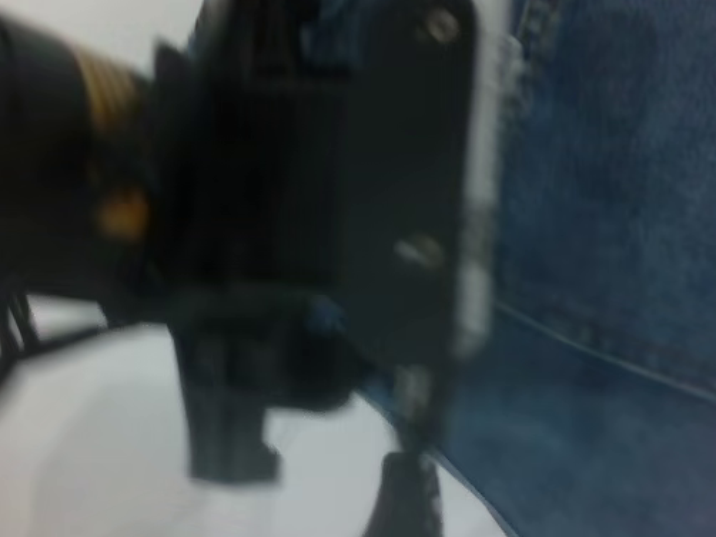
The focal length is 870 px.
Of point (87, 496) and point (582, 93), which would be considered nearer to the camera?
point (582, 93)

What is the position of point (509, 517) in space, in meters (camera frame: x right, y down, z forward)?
(0.053, 0.088, 0.307)

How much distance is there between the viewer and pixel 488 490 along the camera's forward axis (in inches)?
12.30

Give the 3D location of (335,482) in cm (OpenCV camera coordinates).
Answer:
(-1.0, 9.4, 38.1)

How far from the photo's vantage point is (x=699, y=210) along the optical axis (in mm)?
262

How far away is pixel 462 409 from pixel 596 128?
4.38 inches

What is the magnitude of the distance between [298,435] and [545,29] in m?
0.21

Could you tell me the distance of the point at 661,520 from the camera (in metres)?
0.27

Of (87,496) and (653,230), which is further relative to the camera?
(87,496)

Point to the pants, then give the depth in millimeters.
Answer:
[662, 214], 270 millimeters

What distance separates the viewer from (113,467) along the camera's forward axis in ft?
1.59

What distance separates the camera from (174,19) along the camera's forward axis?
456 millimetres

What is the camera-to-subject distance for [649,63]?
10.79 inches

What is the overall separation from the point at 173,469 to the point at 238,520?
0.05 m

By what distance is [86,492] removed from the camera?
1.644 feet

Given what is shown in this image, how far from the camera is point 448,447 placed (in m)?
0.33

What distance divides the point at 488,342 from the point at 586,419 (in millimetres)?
45
